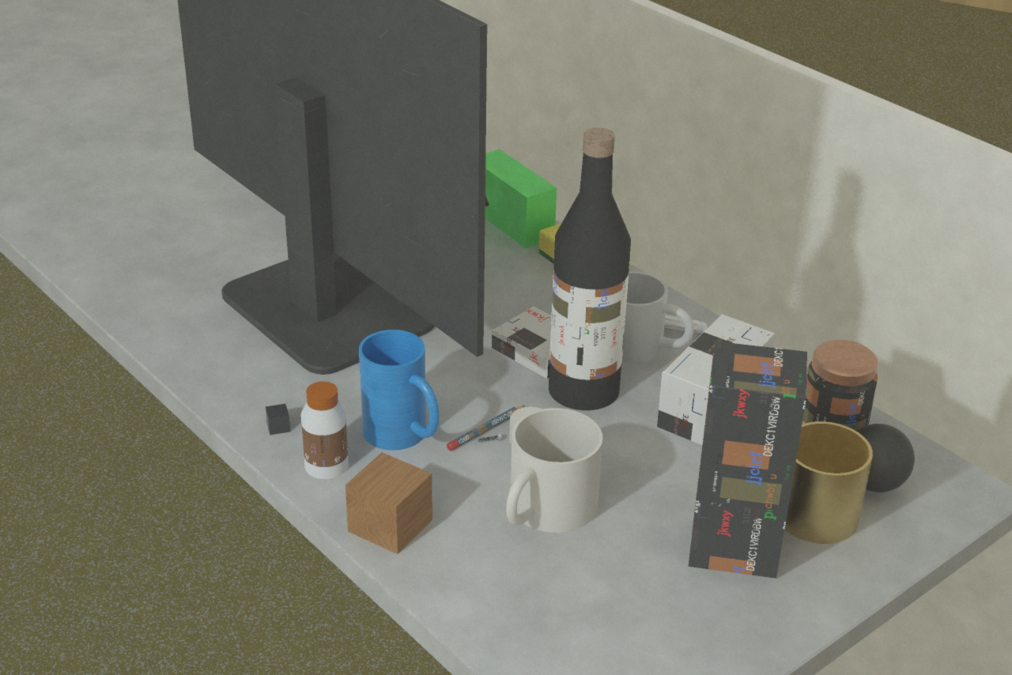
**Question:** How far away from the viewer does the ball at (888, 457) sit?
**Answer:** 1.40 metres

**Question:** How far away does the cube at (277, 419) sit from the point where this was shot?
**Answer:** 1.49 metres

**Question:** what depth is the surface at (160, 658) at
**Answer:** 2.37 metres

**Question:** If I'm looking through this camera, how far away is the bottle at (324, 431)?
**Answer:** 1.41 metres

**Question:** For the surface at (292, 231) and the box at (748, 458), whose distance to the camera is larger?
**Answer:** The surface at (292, 231)

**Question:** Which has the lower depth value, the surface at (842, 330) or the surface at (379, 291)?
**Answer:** The surface at (379, 291)

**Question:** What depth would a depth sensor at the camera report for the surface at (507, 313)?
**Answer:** 1.69 metres

